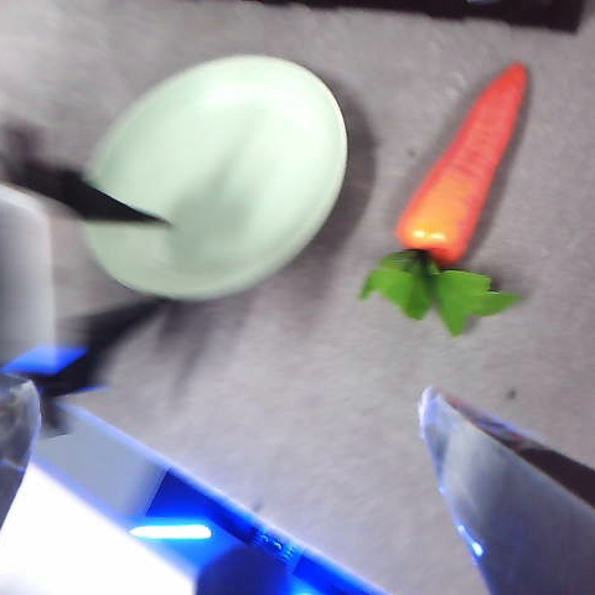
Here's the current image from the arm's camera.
if the fingers only open to 40 centimetres, is the green plate located at (231, 151) narrow enough for them? Reply YES or NO. YES.
Relative position in the image: is the carrot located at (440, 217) right or left of the green plate located at (231, 151)? right
